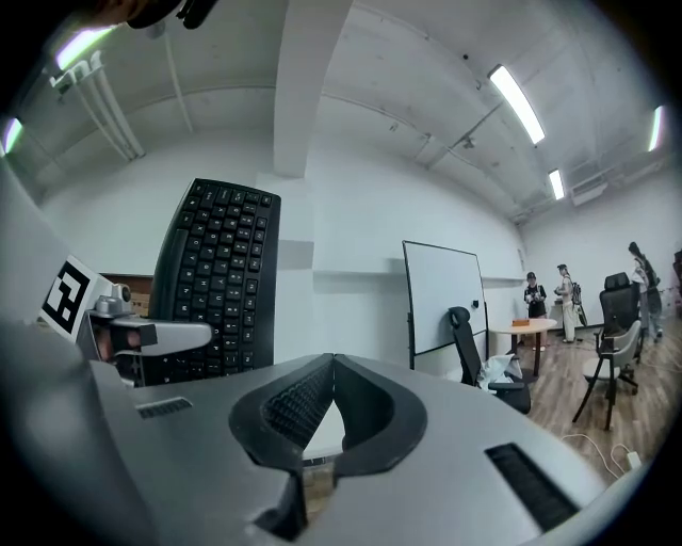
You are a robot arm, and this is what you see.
[request] If I'm looking through this camera, how far away is the point at (460, 289)?
[reply] 1.39 metres from the camera.
[request] I'd like the distance from the camera to the stand at (441, 300).
[reply] The camera is 1.26 metres from the stand at (441, 300).
[request] How far is the point at (231, 156) away from the stand at (441, 300)?
[reply] Approximately 2.31 metres.
[request] Which object has the greater depth, the point at (432, 341) or the point at (470, 162)?
[reply] Farther: the point at (470, 162)
[request] In this picture, how far from the camera is the point at (249, 170)?
[reply] About 1.19 metres.
[request] If I'm looking through this camera, how far away is the point at (454, 235)?
[reply] 1.81 metres from the camera.
[request] What's the z-distance of the point at (231, 156) from the camera?
[reply] 1.16 metres.
